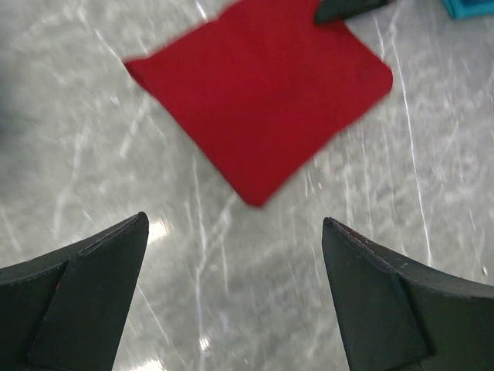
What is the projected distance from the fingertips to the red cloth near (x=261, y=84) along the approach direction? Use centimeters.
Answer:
Approximately 24.9 cm
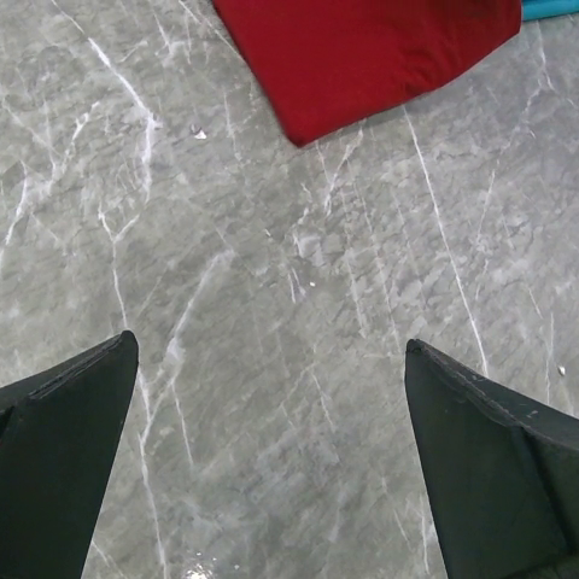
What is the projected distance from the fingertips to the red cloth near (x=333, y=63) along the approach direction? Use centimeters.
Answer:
Approximately 36.7 cm
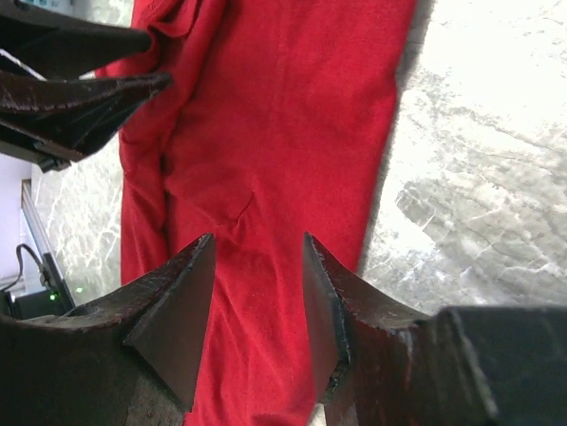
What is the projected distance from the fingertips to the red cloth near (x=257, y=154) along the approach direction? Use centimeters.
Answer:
Approximately 8.2 cm
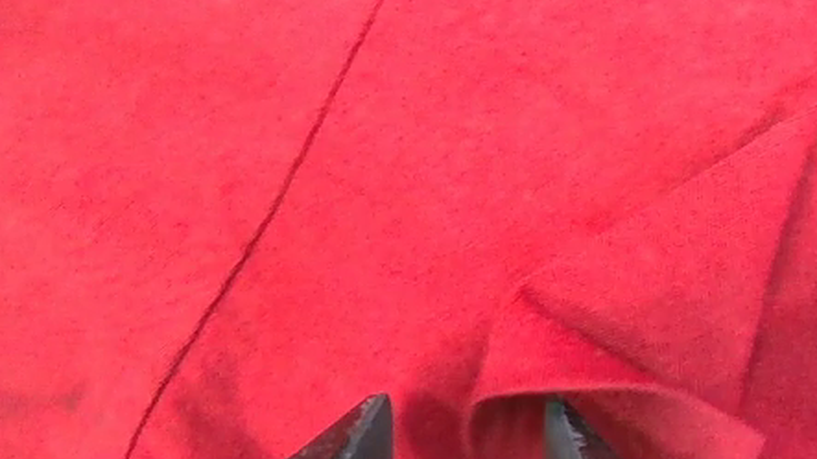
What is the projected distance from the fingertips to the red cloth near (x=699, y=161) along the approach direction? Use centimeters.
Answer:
Approximately 4.0 cm
